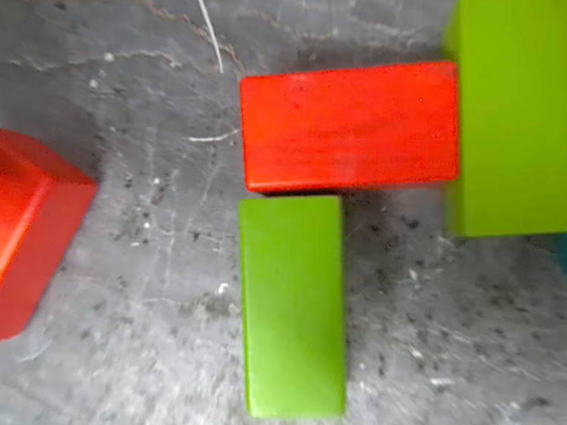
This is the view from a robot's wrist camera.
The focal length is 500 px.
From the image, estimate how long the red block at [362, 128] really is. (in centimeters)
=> around 5.9 cm
